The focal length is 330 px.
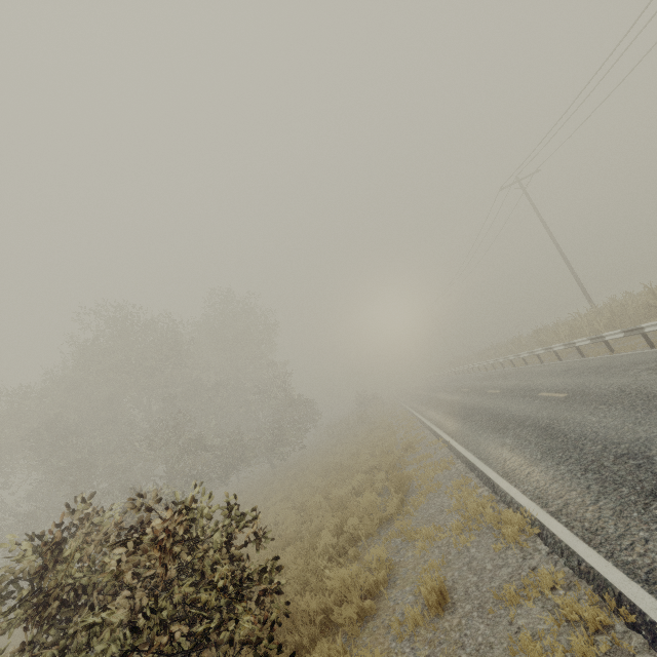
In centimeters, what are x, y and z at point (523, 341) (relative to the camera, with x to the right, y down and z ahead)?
(1454, 96, 2455)

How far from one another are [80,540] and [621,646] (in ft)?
22.4

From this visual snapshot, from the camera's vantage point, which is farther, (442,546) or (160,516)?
(442,546)

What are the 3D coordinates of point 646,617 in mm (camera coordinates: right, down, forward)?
(2960, 2692, 3061)

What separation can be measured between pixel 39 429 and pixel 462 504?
23.9 meters

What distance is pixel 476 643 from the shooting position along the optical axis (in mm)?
3814

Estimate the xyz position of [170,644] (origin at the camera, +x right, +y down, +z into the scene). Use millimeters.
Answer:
(-2095, 4197, 4367)

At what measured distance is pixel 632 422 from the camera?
650 cm

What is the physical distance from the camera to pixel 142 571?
5.52 metres

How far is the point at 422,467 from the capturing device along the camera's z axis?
11148 mm

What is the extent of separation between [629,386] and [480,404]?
23.2ft

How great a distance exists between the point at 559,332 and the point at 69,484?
30.4 metres

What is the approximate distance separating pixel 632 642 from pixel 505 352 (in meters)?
28.6

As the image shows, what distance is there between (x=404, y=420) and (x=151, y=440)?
1697 cm

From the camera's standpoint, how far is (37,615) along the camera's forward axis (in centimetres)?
477

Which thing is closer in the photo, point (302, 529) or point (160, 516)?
point (160, 516)

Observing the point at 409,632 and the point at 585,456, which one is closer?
the point at 409,632

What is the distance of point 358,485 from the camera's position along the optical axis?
12.2 meters

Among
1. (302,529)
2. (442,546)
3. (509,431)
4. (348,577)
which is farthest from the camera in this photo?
(302,529)

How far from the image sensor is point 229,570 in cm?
428

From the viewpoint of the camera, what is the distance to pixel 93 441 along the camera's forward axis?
68.4 feet

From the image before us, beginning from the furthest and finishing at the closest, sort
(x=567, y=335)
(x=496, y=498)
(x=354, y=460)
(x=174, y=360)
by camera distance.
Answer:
(x=174, y=360)
(x=567, y=335)
(x=354, y=460)
(x=496, y=498)
